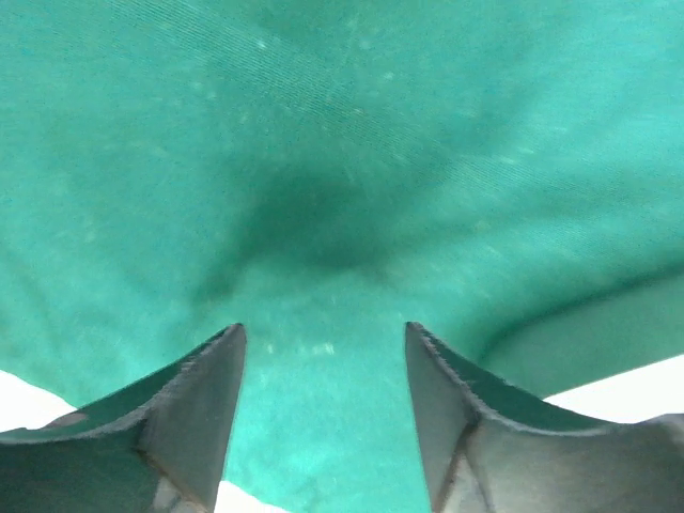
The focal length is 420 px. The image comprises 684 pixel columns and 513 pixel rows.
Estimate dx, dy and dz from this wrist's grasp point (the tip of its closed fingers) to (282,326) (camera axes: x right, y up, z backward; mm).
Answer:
(-20, -4, -27)

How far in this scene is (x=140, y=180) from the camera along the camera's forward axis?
137 millimetres

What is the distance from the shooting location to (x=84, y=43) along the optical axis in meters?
0.11

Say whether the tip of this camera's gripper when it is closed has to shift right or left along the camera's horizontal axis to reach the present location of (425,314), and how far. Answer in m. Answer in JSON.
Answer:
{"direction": "right", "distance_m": 0.040}

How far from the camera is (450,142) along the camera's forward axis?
134 millimetres

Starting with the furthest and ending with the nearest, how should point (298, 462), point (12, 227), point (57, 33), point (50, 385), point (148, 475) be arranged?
point (298, 462)
point (50, 385)
point (12, 227)
point (57, 33)
point (148, 475)

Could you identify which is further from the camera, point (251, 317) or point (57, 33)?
point (251, 317)

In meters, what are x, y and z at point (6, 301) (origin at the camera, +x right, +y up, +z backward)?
(-0.135, -0.016, -0.162)

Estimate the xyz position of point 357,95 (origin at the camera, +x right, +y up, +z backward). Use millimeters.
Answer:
(3, 49, -125)

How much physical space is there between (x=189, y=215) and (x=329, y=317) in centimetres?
6.8

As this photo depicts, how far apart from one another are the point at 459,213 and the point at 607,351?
7.1 centimetres

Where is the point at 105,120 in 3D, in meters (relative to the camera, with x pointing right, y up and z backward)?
(-0.074, 0.043, -0.126)

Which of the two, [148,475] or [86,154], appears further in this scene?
[86,154]

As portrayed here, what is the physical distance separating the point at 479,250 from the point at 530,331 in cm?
4.7

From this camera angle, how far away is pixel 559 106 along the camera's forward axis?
0.422 feet

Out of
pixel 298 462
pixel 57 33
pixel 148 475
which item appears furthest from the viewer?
pixel 298 462

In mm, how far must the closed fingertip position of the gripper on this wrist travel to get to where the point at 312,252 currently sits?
29

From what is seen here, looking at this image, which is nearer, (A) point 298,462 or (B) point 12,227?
(B) point 12,227

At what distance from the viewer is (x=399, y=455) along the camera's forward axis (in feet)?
0.77

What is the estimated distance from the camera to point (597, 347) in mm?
146

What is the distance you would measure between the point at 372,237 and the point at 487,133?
2.08 inches

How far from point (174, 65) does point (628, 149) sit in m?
0.14

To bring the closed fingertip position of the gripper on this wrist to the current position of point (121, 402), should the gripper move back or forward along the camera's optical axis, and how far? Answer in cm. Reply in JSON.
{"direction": "back", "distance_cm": 6.8}

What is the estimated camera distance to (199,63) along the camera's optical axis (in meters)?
0.12

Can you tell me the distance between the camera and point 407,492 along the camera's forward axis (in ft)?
0.84

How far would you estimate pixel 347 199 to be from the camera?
0.14 m

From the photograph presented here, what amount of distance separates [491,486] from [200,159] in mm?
120
